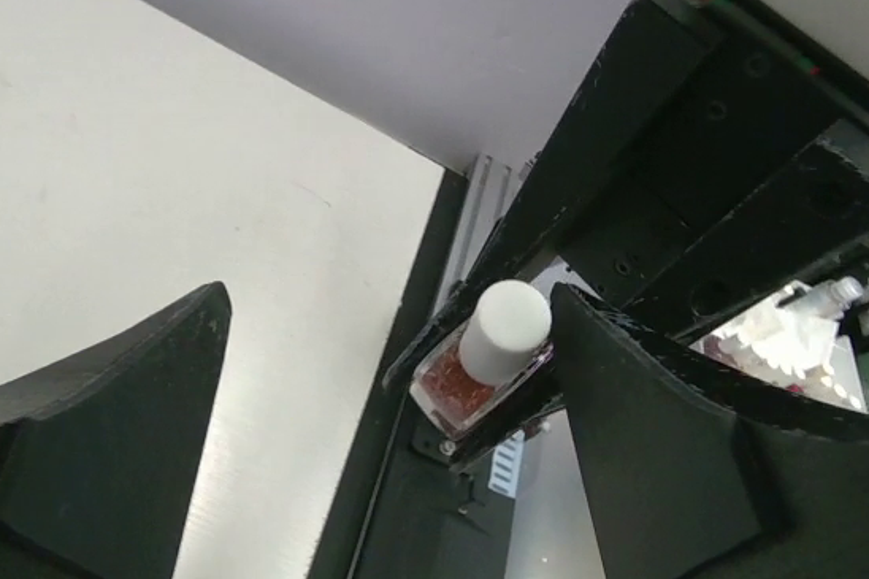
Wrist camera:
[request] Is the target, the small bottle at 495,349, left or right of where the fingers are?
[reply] Right
